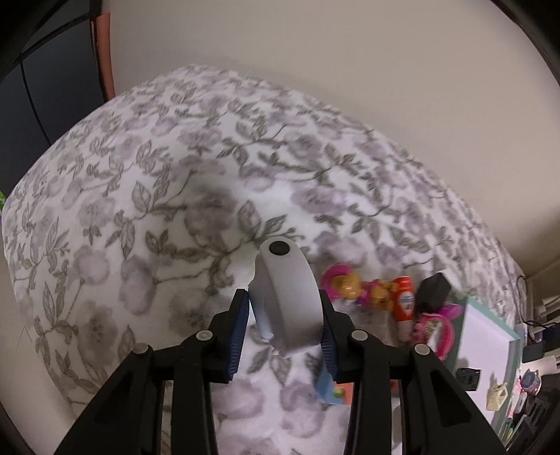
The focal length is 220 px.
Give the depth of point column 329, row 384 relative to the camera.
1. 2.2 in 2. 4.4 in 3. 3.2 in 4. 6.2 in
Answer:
4
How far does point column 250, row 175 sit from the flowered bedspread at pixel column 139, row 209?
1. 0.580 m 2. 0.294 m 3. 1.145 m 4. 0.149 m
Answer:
4
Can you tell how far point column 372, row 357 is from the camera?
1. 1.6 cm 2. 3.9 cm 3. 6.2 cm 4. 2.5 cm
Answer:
3
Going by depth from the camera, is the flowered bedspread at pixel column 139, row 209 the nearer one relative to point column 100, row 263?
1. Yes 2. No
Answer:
2
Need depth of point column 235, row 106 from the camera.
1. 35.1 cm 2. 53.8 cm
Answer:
1
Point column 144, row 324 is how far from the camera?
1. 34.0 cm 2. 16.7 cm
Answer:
2
